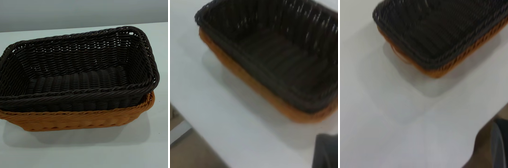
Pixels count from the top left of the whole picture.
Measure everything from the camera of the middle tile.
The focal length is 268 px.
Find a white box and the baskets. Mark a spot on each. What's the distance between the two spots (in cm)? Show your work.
White box: pixel (175, 134), depth ≈ 135.9 cm
Baskets: pixel (292, 65), depth ≈ 55.4 cm
Offset across the image ≈ 49.7 cm
Depth offset = 135.9 - 55.4 = 80.5 cm
Straight-line distance = sqrt(offset across the image^2 + depth offset^2) = sqrt(49.7^2 + 80.5^2) = 94.6 cm
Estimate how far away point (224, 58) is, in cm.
49.7
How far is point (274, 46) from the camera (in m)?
0.588
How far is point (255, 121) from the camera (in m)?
0.506
